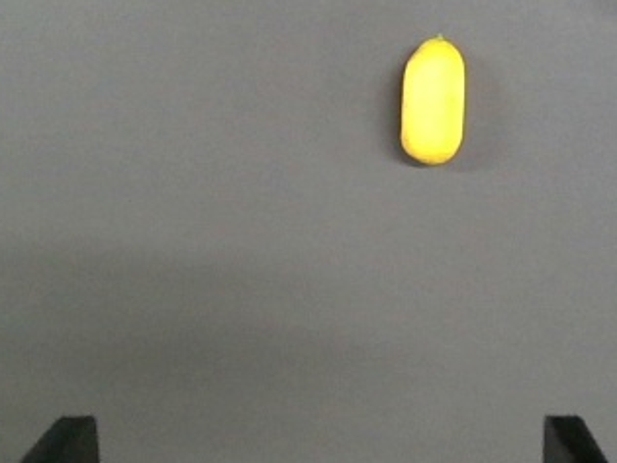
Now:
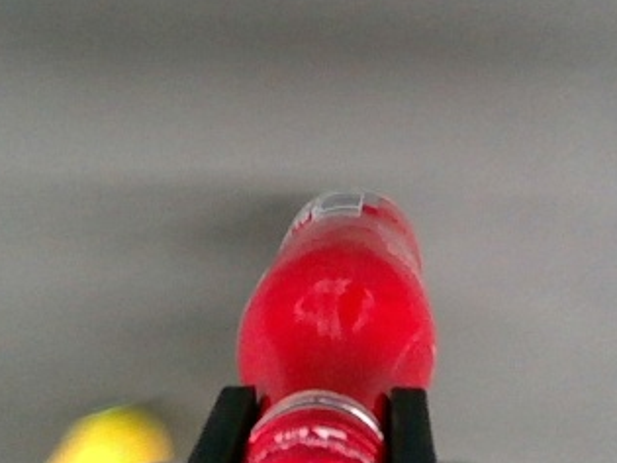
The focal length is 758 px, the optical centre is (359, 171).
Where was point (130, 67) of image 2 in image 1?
out of view
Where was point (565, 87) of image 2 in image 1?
out of view
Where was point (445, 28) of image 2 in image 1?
out of view
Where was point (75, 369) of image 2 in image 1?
[394, 19]
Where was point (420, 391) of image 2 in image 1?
on the gripper
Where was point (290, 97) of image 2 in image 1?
out of view
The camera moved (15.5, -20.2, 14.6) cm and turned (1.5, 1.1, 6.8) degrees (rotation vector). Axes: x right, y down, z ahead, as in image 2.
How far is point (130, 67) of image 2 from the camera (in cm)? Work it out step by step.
Match in image 1: out of view, so can't triangulate
Depth ≈ 38.3 cm
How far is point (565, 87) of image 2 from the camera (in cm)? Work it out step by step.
Match in image 1: out of view, so can't triangulate
Depth ≈ 38.7 cm
